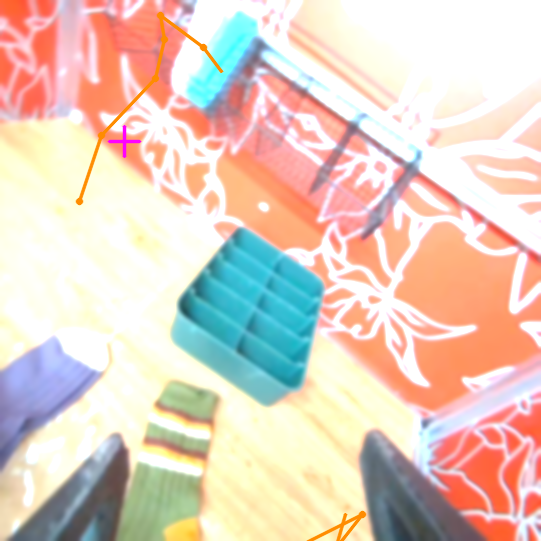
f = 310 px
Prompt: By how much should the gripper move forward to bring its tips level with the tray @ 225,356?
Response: 31.8 centimeters.

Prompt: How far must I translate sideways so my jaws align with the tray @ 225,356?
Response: 2.7 centimeters to the left.

